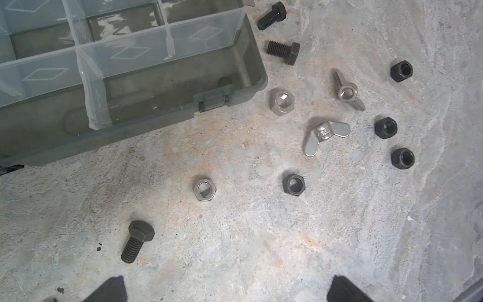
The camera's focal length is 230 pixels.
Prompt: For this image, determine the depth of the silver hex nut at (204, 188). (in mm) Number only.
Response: 242

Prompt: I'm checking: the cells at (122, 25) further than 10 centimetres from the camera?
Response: yep

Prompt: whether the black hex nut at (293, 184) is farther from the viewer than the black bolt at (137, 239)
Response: yep

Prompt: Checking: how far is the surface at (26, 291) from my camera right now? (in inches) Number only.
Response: 7.8

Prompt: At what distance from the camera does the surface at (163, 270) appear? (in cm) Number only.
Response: 22.4

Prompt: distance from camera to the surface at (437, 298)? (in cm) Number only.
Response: 28.2

